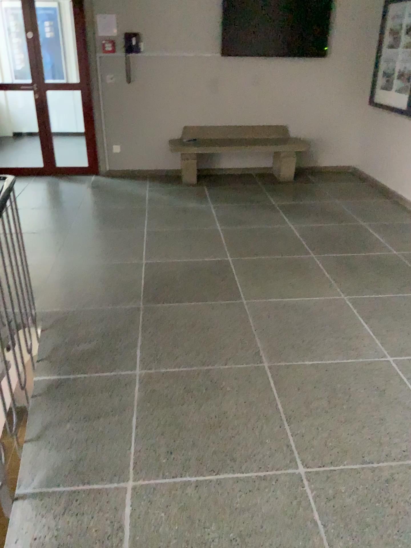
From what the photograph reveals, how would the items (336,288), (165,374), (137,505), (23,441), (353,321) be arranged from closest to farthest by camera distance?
(137,505), (23,441), (165,374), (353,321), (336,288)

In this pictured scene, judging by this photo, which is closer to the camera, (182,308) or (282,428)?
(282,428)

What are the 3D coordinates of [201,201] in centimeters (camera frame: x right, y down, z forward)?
(-4, -72, 493)

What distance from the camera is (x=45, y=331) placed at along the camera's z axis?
2.72 m

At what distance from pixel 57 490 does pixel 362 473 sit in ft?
3.92

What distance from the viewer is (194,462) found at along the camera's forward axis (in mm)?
1860

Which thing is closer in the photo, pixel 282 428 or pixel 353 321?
pixel 282 428

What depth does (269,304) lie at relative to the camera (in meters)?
3.03

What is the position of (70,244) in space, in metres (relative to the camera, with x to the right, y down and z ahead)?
(-1.14, -0.20, 3.87)

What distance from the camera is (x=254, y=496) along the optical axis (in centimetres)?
172

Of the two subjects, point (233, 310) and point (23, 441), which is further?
point (233, 310)

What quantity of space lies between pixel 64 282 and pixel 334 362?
193 cm

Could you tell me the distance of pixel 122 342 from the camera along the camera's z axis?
261cm

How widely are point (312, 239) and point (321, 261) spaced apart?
1.45 ft

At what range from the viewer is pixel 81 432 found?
2004 millimetres

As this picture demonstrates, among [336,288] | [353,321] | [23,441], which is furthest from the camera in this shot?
[336,288]

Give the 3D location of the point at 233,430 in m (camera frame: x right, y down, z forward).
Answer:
(0.13, 0.72, 2.02)

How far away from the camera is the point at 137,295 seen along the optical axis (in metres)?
3.11

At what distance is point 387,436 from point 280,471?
20.9 inches

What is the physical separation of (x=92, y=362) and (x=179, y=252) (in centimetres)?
150

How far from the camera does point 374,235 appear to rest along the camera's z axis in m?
4.11

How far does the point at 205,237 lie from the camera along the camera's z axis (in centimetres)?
403

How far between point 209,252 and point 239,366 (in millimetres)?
1486
